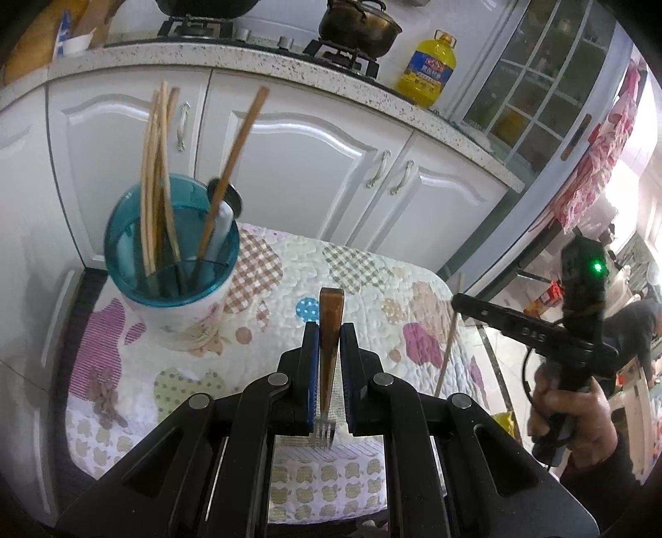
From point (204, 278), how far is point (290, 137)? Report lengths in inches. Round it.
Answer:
15 inches
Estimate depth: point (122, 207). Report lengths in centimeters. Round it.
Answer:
Its depth is about 16 centimeters.
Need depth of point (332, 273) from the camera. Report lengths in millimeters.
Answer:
I'd say 396 millimeters.
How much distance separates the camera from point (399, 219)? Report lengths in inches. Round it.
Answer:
I'd estimate 28 inches.
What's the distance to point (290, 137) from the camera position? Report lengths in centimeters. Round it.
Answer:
Point (290, 137) sits about 47 centimeters away.
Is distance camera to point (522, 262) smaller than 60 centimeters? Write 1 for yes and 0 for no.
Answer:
0
